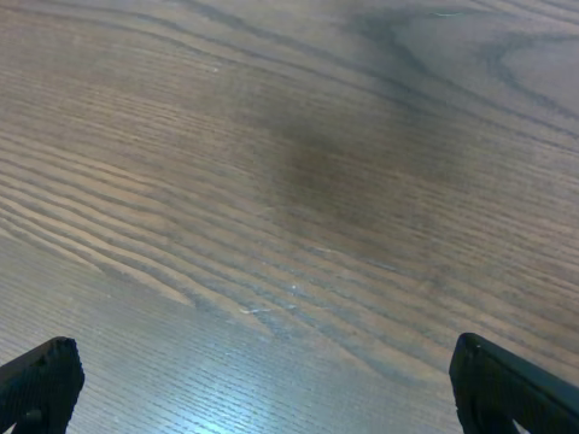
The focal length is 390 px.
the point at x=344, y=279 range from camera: 11 in
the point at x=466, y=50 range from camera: 12 in
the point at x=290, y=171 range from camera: 12 in
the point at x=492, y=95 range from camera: 12 in
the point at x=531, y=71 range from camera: 12 in
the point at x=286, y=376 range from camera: 11 in
